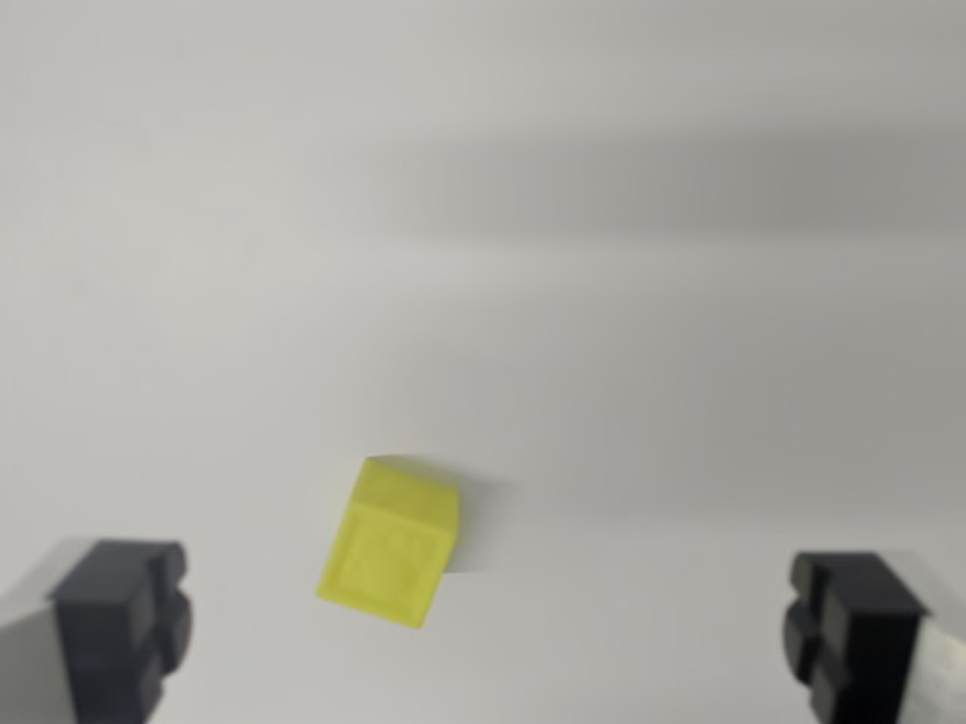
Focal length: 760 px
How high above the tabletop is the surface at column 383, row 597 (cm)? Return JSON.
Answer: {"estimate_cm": 4.8}
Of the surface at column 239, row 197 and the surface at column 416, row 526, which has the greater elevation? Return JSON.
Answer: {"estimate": "surface at column 416, row 526"}
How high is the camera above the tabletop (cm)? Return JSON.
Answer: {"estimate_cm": 38.6}
